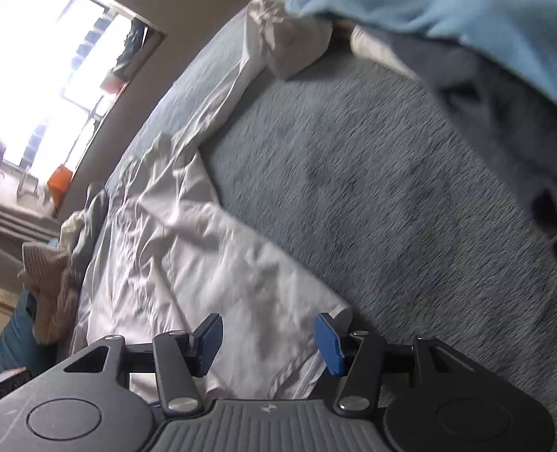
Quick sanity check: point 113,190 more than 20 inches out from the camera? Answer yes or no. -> yes
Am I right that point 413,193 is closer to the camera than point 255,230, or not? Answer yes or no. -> yes
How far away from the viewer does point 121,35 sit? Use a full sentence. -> From the viewpoint of this photo, point 121,35 is 65.3 inches away.
